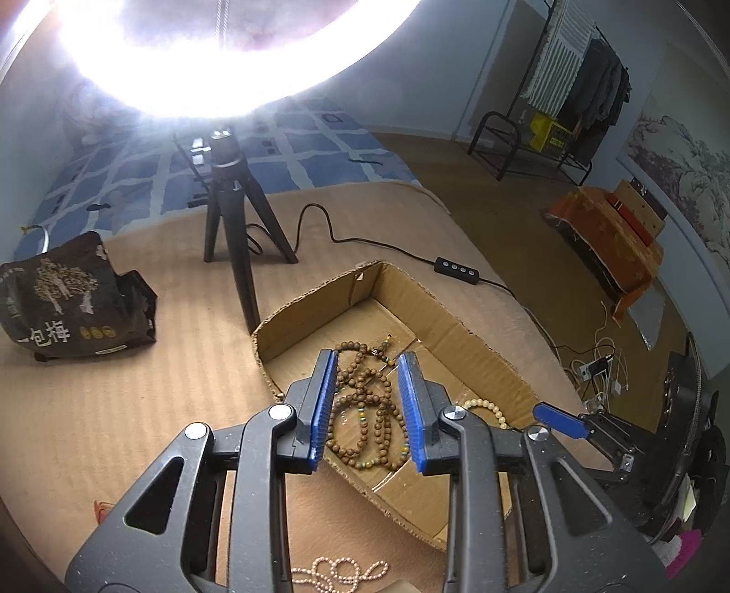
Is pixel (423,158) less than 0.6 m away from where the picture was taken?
Nope
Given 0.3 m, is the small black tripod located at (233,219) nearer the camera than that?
Yep
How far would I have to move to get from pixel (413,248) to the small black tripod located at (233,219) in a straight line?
I'd say 0.270 m.
